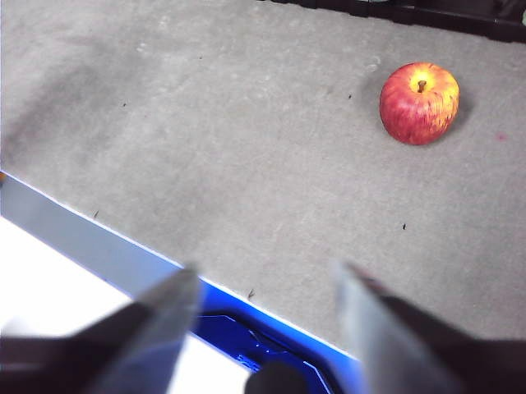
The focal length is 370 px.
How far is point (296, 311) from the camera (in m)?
0.350
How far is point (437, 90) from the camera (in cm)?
32.9
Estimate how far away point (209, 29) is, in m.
0.519
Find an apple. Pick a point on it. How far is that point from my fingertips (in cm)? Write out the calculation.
Where the fingertips would meet: at (269, 267), depth ≈ 13.4 cm
Apple: at (421, 93), depth ≈ 33.2 cm
Ahead = object depth − fingertip depth = 33.2 − 13.4 = 19.8 cm
Right of the fingertips ≈ 13.5 cm
Down from the fingertips ≈ -11.7 cm
Straight-line distance = √(ahead² + right² + down²) = √(19.8² + 13.5² + (-11.7)²) = 26.7 cm
